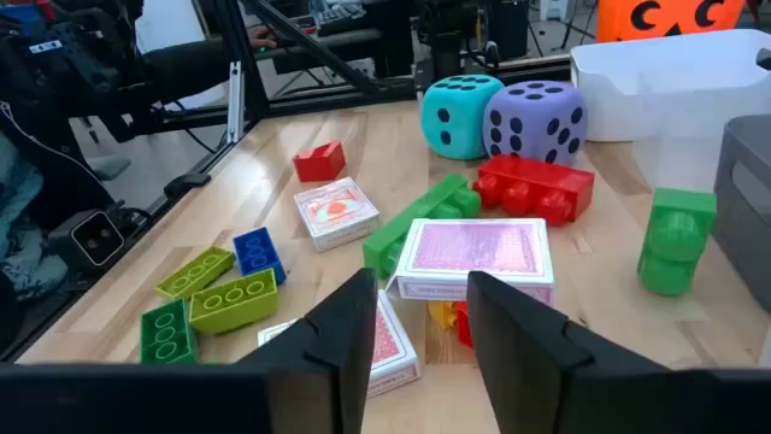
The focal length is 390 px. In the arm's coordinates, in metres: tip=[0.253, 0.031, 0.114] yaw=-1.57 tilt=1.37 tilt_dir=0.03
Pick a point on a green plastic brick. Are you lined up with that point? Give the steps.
Green plastic brick: pixel (683, 211)
Going straight down, the gripper lands: below the picture
Error right in the picture ~ 0.159 m
Error up in the picture ~ 0.118 m
Picture right, in the arm's axes = (cos(yaw), sin(yaw)) = (cos(-1.57), sin(-1.57)) = (0.001, -1.000)
Picture up, in the arm's axes = (-sin(yaw), cos(yaw)) = (1.000, 0.001)
Move = error right * picture right + error up * picture up = 0.159 * (0.001, -1.000) + 0.118 * (1.000, 0.001) = (0.118, -0.159) m
Target = tip + move = (0.253, 0.031) + (0.118, -0.159) = (0.371, -0.128) m
Length of the move = sqrt(0.118**2 + (-0.159)**2) = 0.198 m
Lined up (within 0.02 m)? 0.198 >= 0.02, so no
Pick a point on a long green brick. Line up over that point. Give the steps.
Long green brick: pixel (205, 269)
Going straight down, the gripper lands: below the picture
Error right in the picture ~ -0.189 m
Error up in the picture ~ 0.184 m
Picture right, in the arm's axes = (cos(yaw), sin(yaw)) = (cos(-1.57), sin(-1.57)) = (0.001, -1.000)
Picture up, in the arm's axes = (-sin(yaw), cos(yaw)) = (1.000, 0.001)
Move = error right * picture right + error up * picture up = -0.189 * (0.001, -1.000) + 0.184 * (1.000, 0.001) = (0.184, 0.189) m
Target = tip + move = (0.253, 0.031) + (0.184, 0.189) = (0.437, 0.220) m
Length of the move = sqrt(0.184**2 + 0.189**2) = 0.264 m
Already lined up (within 0.02 m)? 0.264 >= 0.02, so no
